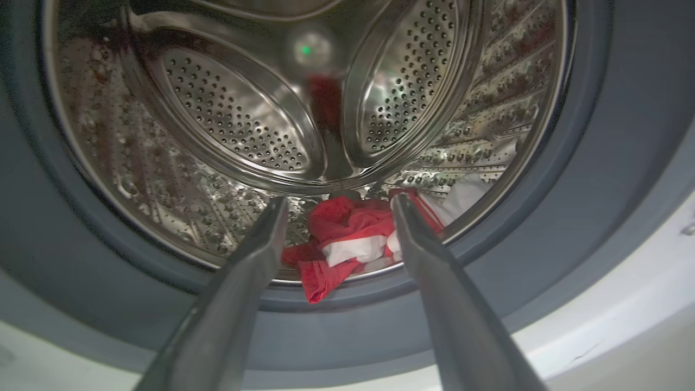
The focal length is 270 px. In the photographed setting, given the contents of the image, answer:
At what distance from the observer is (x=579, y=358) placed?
215 millimetres

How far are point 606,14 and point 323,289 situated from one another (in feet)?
0.893

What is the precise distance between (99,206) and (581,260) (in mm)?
293

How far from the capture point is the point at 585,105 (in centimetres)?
16.3

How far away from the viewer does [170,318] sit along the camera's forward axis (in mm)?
169

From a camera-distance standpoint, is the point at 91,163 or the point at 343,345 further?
the point at 343,345

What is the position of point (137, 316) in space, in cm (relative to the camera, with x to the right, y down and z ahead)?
(-12.2, 7.5, 15.3)

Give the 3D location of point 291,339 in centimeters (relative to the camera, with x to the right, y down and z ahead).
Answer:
(-4.3, 11.9, 21.0)

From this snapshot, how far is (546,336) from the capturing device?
0.222m

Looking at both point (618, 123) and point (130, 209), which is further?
point (130, 209)

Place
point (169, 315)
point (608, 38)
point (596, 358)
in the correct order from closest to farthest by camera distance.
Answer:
point (608, 38) → point (169, 315) → point (596, 358)

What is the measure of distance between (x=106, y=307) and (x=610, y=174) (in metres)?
0.294

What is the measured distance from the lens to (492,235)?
23.1 centimetres

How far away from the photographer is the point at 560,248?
17.6 cm

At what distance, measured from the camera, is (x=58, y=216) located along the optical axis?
0.123 meters

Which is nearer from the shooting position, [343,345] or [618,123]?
[618,123]

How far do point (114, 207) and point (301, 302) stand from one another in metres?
0.160

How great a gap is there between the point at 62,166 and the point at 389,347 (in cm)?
23.7

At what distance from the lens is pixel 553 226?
18.5 centimetres

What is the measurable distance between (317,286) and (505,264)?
6.38 inches

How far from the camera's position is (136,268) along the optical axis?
166mm

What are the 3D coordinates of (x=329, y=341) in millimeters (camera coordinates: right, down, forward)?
(-13, 123, 216)

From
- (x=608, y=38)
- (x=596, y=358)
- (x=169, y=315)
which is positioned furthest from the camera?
(x=596, y=358)
